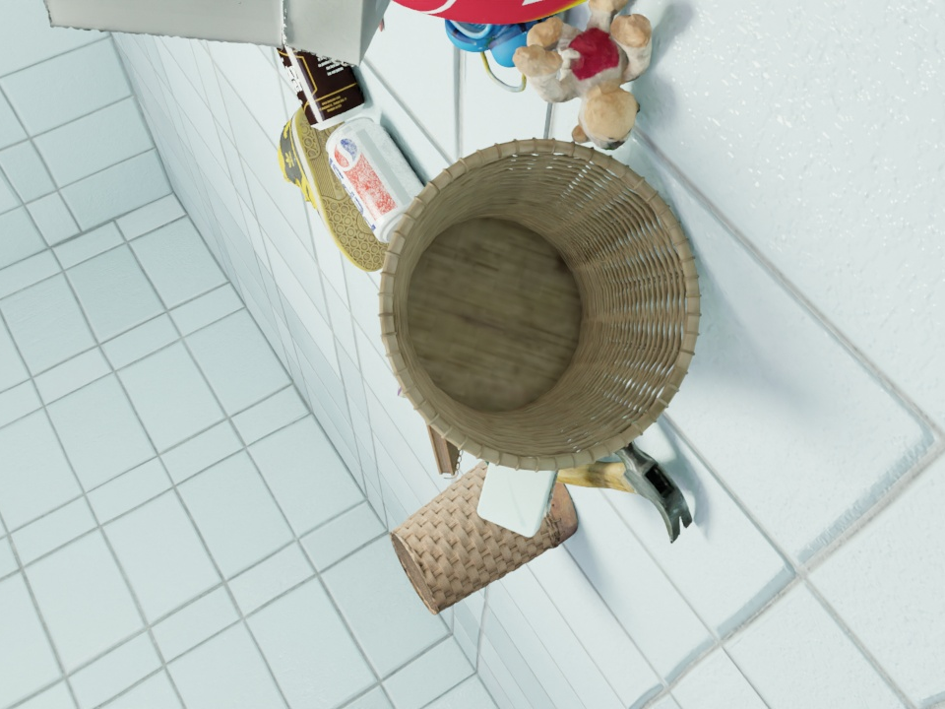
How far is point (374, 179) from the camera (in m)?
1.01
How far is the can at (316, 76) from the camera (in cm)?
106.0
